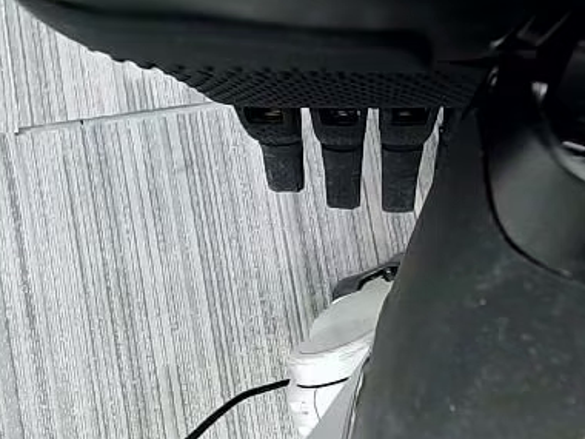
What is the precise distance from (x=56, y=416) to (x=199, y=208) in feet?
1.019

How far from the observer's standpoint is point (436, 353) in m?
0.080

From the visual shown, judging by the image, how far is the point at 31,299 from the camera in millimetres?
675

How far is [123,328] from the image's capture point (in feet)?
2.172

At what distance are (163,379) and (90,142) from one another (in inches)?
12.87

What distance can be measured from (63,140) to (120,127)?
7.5 cm

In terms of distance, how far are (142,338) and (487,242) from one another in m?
0.651

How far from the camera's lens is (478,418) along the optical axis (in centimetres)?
8.1

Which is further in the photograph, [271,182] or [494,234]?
[271,182]

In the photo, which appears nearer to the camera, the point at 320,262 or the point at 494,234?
the point at 494,234

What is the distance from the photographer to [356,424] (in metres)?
0.114

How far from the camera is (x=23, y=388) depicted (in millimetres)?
672

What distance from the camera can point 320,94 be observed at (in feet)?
0.278

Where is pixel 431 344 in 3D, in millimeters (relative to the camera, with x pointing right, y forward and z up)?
(24, 80, -22)

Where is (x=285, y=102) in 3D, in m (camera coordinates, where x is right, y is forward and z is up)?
(-0.001, 0.090, 0.023)

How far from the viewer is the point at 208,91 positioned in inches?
3.47

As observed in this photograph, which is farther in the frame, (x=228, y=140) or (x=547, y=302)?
(x=228, y=140)

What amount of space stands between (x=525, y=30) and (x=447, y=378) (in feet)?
0.191

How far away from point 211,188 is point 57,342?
0.271 metres

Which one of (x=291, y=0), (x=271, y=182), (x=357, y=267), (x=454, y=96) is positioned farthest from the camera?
(x=357, y=267)

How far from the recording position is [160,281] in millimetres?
659

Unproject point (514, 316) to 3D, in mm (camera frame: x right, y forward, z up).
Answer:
(33, 66, -15)

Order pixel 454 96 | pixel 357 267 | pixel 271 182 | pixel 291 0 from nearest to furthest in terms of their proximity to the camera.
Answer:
1. pixel 291 0
2. pixel 454 96
3. pixel 271 182
4. pixel 357 267
